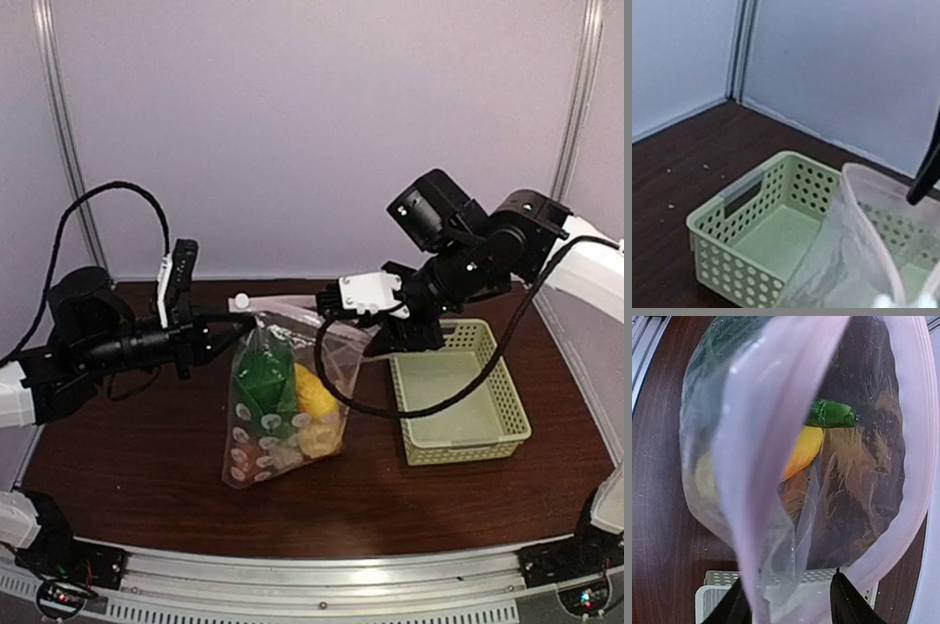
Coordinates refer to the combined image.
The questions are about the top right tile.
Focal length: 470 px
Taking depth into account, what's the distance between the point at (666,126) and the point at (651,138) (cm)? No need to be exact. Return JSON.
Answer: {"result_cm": 6}
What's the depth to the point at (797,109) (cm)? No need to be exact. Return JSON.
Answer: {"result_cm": 92}
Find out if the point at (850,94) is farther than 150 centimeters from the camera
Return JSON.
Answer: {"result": false}
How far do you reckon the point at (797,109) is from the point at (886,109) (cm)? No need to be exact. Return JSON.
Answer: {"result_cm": 19}
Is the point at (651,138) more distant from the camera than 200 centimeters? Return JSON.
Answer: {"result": false}
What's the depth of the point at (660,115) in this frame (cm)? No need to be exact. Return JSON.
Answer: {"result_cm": 83}
